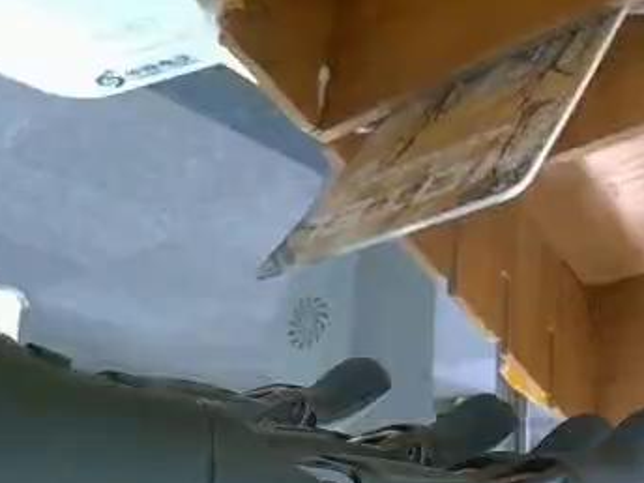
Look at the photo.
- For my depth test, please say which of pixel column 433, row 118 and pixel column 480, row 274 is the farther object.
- Pixel column 480, row 274.
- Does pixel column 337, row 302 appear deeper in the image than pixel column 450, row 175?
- Yes.
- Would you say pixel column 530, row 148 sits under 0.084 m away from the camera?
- No.
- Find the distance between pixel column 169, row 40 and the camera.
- 0.244 m.
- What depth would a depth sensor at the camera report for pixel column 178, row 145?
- 1.864 m.
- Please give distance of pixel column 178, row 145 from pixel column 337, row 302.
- 0.731 m.
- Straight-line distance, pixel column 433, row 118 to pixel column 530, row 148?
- 0.045 m.
